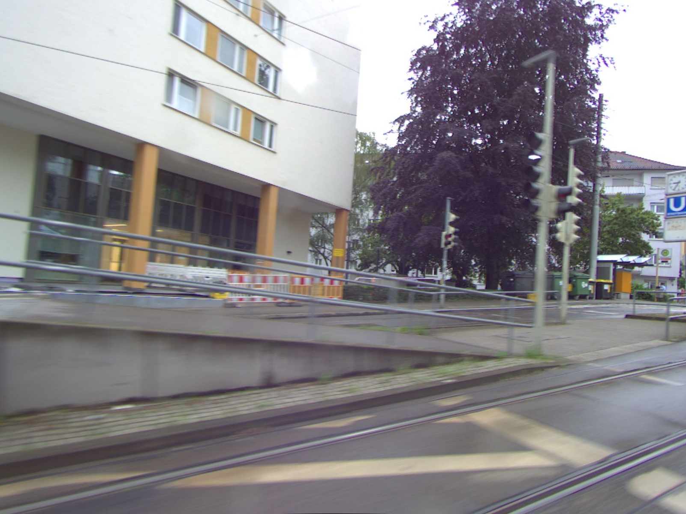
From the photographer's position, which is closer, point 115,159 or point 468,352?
point 468,352

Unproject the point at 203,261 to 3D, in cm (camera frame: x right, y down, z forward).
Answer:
(-724, 23, 2179)

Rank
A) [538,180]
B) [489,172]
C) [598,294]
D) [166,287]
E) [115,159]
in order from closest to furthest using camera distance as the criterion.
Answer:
1. [538,180]
2. [115,159]
3. [489,172]
4. [166,287]
5. [598,294]

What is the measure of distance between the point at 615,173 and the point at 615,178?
55 cm

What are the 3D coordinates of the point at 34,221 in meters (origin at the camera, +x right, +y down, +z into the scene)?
(-11.23, -1.25, 15.24)

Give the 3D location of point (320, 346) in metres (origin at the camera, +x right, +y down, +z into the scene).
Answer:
(-0.27, 1.03, 5.02)

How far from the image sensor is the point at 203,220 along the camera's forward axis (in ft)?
70.1

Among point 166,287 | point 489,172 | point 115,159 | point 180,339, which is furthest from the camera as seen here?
point 166,287

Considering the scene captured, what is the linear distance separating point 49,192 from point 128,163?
9.74ft

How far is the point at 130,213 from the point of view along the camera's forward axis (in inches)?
615

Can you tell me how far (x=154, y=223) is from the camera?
19.2 meters

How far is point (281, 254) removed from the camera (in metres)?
26.2

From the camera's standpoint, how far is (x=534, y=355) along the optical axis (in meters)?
7.26

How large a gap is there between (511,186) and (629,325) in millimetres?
11506

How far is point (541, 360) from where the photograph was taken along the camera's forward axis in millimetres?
7375

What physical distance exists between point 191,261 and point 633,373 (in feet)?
61.0

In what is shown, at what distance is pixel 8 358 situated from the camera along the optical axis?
3.59 m

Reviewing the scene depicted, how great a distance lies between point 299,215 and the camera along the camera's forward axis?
27414 millimetres

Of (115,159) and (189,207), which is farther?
(189,207)

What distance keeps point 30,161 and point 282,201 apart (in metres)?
11.6

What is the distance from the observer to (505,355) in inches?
315

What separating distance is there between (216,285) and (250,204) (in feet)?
24.1
